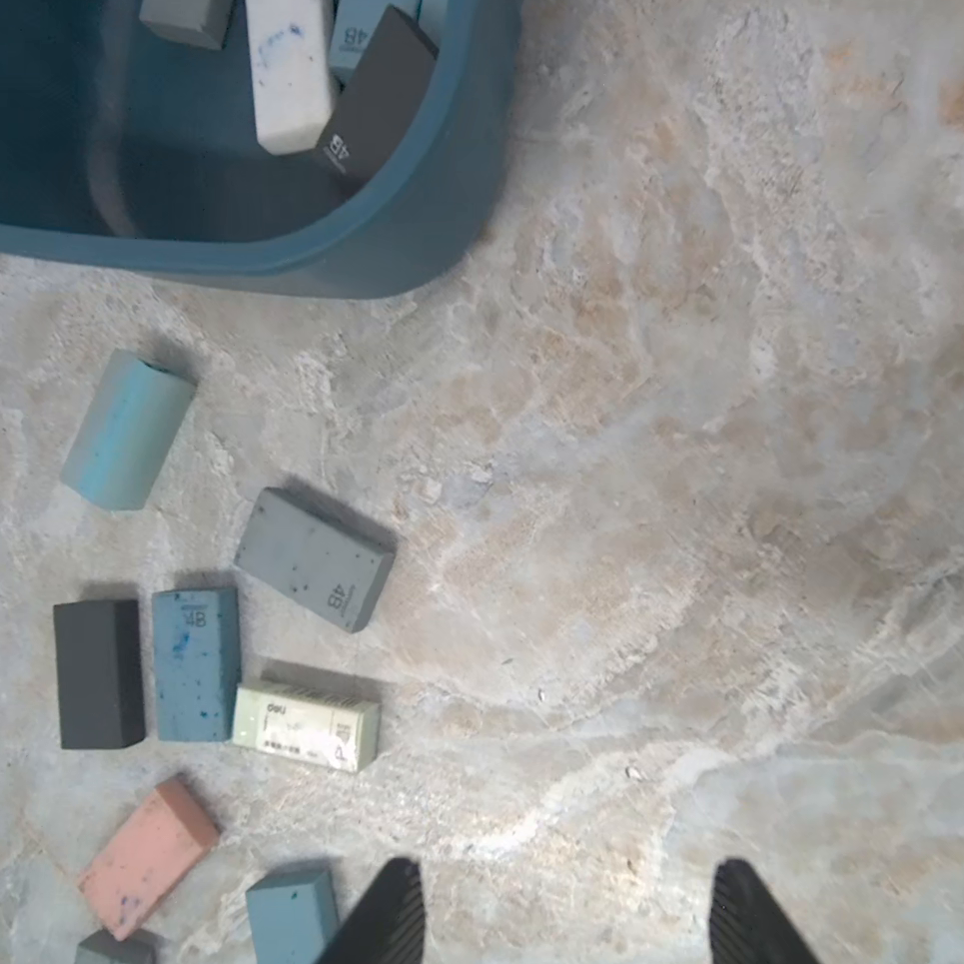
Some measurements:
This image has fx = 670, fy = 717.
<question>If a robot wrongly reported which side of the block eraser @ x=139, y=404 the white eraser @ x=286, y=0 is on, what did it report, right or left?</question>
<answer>Left</answer>
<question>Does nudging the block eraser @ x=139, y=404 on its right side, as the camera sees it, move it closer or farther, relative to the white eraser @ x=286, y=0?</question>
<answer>Farther</answer>
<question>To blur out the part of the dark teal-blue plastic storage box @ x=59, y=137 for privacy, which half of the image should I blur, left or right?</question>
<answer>Left</answer>
